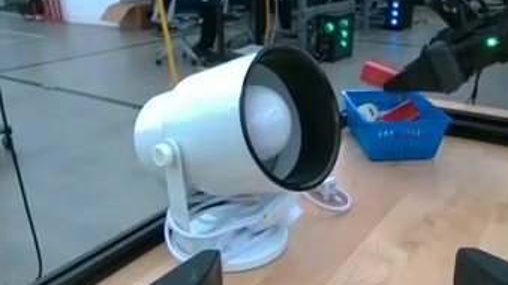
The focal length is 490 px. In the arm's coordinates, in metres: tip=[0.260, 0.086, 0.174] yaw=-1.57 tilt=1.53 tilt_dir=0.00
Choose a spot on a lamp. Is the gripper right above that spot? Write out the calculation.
Lamp: pixel (239, 131)
Where the gripper would land: below the image
Offset right in the image ~ -0.046 m
Offset up in the image ~ 0.214 m
Image right, in the arm's axes = (cos(yaw), sin(yaw)) = (cos(-1.57), sin(-1.57)) = (0.001, -1.000)
Image up, in the arm's axes = (-sin(yaw), cos(yaw)) = (1.000, 0.001)
Move = offset right * image right + offset up * image up = -0.046 * (0.001, -1.000) + 0.214 * (1.000, 0.001) = (0.214, 0.046) m
Goal = tip + move = (0.260, 0.086) + (0.214, 0.046) = (0.474, 0.132) m
Distance to move = sqrt(0.214**2 + 0.046**2) = 0.219 m
Lined up (within 0.02 m)? 0.219 >= 0.02, so no
